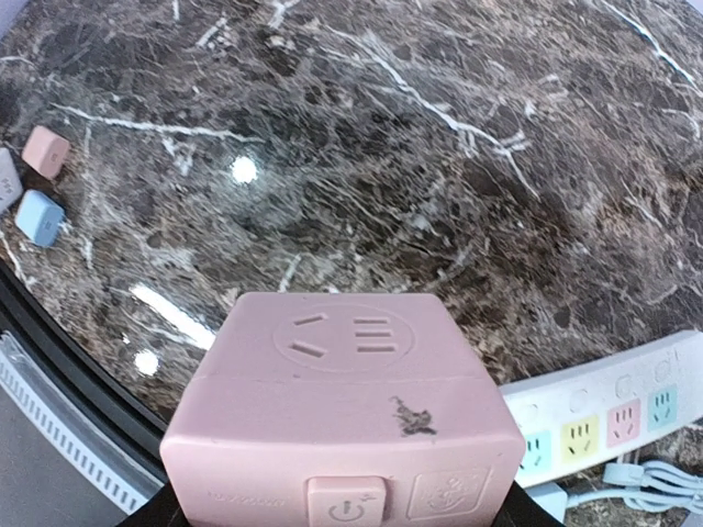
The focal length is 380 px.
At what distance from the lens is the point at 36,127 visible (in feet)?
0.930

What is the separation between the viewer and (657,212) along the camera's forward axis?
249 millimetres

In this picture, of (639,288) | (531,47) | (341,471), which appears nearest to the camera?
(341,471)

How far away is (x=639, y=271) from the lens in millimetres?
248

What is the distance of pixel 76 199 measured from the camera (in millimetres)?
299

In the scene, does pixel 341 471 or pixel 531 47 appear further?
pixel 531 47

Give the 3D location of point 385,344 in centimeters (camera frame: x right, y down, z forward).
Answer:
(1.0, 1.8, 8.2)

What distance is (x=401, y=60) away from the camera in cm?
27.8

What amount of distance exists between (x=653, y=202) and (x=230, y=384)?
0.356 meters

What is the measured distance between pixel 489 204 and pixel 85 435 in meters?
0.414

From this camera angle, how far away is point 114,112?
11.86 inches

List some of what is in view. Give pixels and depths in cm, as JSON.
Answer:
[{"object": "plug", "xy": [343, 407], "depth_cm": 6.3}]

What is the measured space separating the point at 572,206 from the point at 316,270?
207 millimetres

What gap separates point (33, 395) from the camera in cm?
28.9

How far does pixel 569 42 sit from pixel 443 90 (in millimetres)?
149

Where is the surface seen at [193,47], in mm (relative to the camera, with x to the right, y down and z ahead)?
(-139, -205, 297)

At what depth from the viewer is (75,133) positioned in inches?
12.02

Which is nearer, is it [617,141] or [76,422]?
[617,141]
